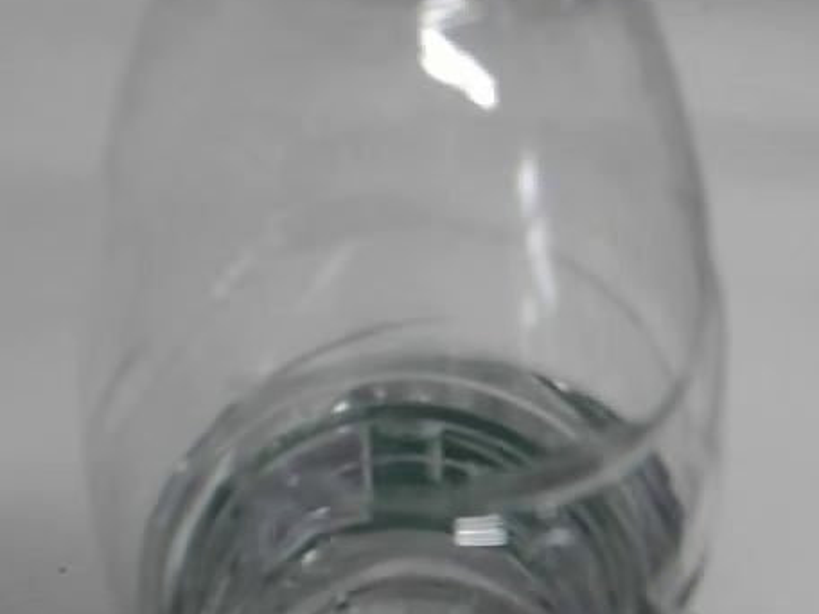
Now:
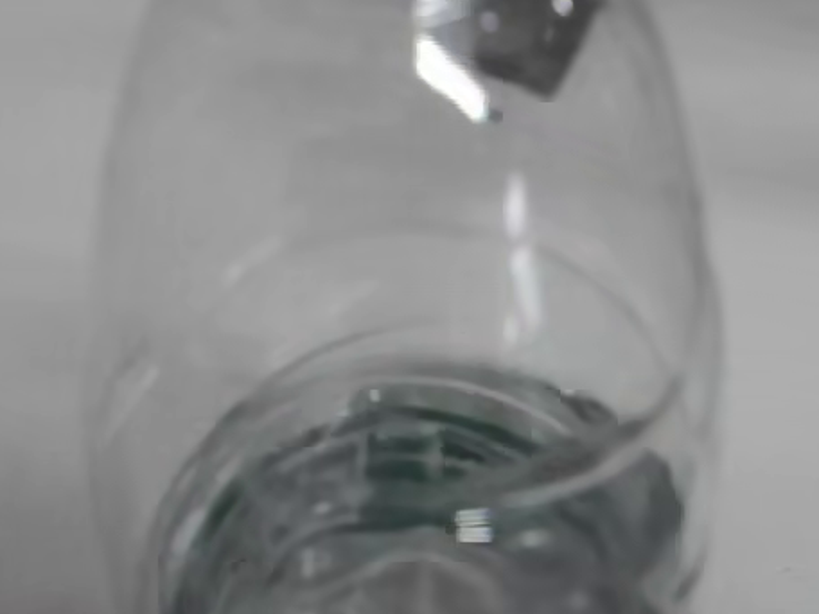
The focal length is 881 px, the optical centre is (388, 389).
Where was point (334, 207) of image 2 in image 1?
[213, 198]
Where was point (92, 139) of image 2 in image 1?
out of view
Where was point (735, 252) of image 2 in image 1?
[610, 212]
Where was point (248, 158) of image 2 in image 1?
[122, 155]
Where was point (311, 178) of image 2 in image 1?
[188, 171]
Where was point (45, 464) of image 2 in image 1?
out of view
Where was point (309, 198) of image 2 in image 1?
[186, 191]
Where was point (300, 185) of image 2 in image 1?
[177, 179]
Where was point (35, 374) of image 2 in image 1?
out of view
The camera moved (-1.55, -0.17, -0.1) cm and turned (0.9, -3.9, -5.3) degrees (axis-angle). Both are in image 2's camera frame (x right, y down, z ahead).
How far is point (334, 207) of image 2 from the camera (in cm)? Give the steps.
In image 1: (213, 198)
Lens distortion: small
With the camera's turn undone = (213, 198) rotated by (-0.9, 3.9, 5.3) degrees = (292, 202)
Parallax in x = 292 − 334 = -42 px
Pixels from centre = 292 − 388 = -96 px
Depth = (focal length × move right − pixels from centre × move ahead) / parallax = (881 × (-1.55) − (-96) × (-0.1)) / (-42) = (-1365.55 − 9.6) / (-42) = -1375.15 / (-42) = 32.7 cm
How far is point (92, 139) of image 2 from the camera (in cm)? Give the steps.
In image 1: out of view, so can't triangulate
Depth ≈ 38.3 cm
